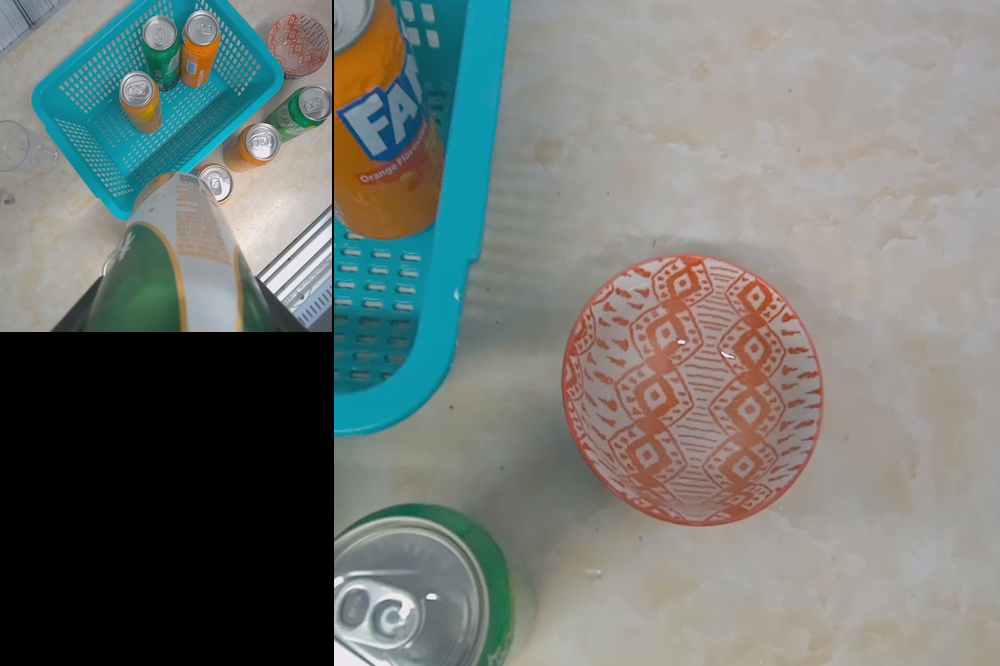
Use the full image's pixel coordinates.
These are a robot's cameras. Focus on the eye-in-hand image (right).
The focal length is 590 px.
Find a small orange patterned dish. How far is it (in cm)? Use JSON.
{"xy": [692, 384], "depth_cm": 30.3}
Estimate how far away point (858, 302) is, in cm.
34.0
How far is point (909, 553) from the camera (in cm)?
30.6
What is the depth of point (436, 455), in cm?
29.0
